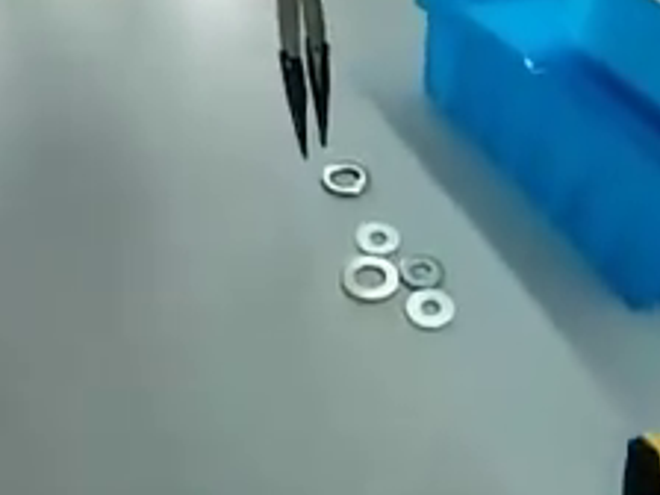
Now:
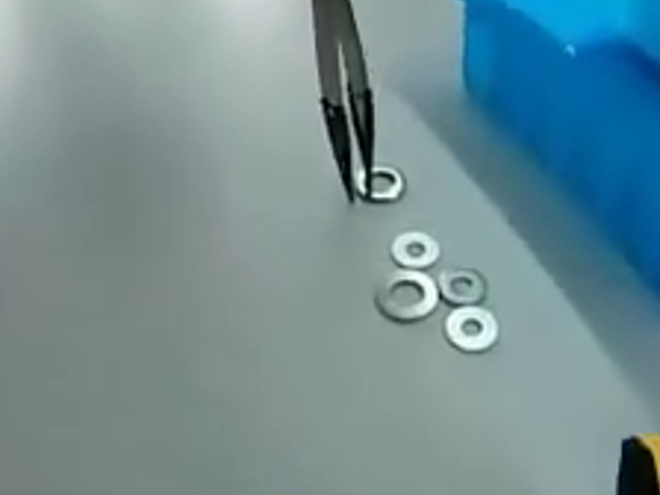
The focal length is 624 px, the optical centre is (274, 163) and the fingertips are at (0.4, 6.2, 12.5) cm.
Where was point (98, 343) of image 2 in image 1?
[77, 333]
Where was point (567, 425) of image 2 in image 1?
[527, 407]
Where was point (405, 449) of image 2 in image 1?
[370, 423]
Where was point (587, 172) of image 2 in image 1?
[541, 172]
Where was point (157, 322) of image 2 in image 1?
[133, 311]
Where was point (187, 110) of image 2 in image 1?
[158, 112]
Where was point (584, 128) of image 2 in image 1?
[539, 132]
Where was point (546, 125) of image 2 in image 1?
[503, 129]
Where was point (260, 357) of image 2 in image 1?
[232, 340]
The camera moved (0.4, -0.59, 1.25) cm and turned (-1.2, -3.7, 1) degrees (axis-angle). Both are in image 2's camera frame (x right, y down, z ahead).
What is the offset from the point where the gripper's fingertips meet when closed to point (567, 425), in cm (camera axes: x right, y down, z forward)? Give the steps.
Same point in image 1: (527, 407)
Lens distortion: too large to triangulate
Estimated depth ≈ 14.5 cm
Right of the camera ≈ 7.9 cm
Down from the camera ≈ 7.1 cm
Offset = (right, down, depth) − fingertips = (7.9, 7.1, 14.5) − (0.4, 6.2, 12.5) = (7.5, 0.9, 2.0) cm
Would closing now pinch that exact spot? no
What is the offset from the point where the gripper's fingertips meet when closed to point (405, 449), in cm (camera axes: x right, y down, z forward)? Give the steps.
Same point in image 1: (370, 423)
Lens distortion: too large to triangulate
Estimated depth ≈ 14.8 cm
Right of the camera ≈ 3.4 cm
Down from the camera ≈ 7.4 cm
Offset = (right, down, depth) − fingertips = (3.4, 7.4, 14.8) − (0.4, 6.2, 12.5) = (3.0, 1.2, 2.3) cm
Would closing now pinch that exact spot? no
